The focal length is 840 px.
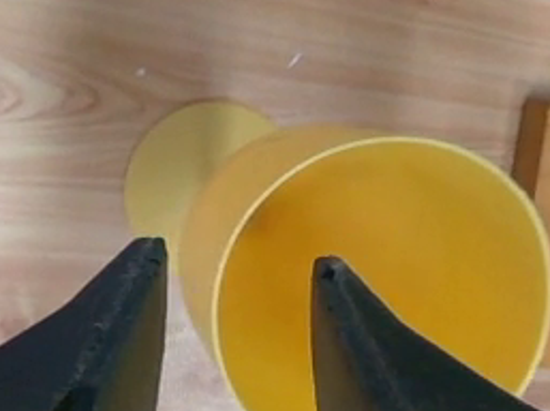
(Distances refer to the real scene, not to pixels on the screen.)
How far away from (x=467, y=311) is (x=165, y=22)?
0.563ft

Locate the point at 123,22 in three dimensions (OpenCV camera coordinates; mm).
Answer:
(-60, -72, 324)

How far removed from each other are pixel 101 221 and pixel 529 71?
205 mm

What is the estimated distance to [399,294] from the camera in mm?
254

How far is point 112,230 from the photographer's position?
33.6cm

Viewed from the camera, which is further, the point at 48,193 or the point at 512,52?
the point at 512,52

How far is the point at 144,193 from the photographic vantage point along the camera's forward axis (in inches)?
13.31

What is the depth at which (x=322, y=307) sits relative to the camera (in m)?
0.126

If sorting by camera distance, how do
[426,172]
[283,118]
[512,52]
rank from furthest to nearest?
[512,52]
[283,118]
[426,172]

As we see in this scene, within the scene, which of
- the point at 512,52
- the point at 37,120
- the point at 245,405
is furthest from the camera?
the point at 512,52

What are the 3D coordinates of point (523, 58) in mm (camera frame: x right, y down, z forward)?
(113, -67, 383)

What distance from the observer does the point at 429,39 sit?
0.366m

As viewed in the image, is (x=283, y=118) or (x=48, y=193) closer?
(x=48, y=193)

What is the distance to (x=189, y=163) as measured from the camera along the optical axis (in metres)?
0.342

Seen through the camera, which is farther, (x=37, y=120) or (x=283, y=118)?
(x=283, y=118)

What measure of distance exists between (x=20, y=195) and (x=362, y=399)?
26.0 cm

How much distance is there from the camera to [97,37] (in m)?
0.321

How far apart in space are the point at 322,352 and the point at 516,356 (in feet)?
0.327

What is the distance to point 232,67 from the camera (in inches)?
13.40

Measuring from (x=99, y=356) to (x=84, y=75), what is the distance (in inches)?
9.61

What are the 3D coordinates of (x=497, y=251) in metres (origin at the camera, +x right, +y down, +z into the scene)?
(0.057, 0.012, 0.216)

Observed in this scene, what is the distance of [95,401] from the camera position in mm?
83

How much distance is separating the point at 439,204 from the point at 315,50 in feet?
0.459
